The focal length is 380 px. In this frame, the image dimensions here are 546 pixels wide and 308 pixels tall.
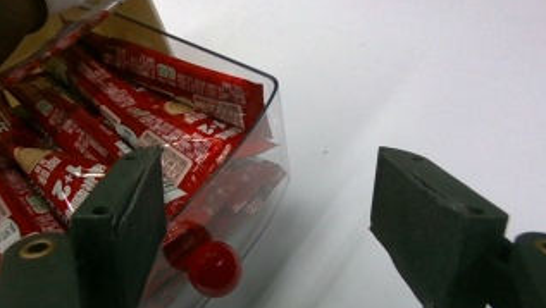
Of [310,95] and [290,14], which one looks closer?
[310,95]

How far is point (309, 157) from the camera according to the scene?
20.6 cm

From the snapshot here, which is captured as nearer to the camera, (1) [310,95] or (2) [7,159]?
(2) [7,159]

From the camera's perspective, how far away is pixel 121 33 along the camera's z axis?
0.173 meters

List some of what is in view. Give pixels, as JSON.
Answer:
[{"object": "clear drawer", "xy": [254, 154]}]

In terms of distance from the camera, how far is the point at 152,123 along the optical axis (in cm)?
14.0

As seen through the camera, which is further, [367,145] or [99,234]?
[367,145]

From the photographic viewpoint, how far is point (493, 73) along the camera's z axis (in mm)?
224

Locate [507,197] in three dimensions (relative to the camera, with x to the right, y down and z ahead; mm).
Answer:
(102, 19, 172)

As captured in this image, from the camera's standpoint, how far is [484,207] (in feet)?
0.237

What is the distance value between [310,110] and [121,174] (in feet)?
0.537

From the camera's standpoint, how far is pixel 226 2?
35.3cm

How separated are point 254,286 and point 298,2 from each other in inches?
9.79

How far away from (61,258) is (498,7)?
30.1cm

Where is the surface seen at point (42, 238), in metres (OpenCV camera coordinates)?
(-0.041, 0.015, 0.063)

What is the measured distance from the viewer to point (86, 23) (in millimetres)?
128

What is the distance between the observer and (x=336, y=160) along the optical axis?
0.662 feet

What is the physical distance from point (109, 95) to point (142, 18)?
0.038 meters
